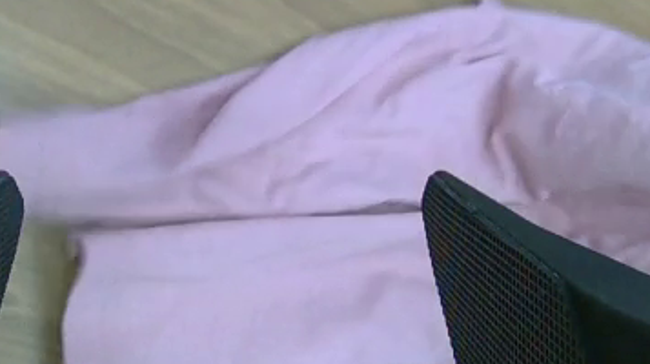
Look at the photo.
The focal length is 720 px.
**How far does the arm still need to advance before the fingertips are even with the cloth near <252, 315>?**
7.5 centimeters.

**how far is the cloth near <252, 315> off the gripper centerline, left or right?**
0.9 centimeters to the right.

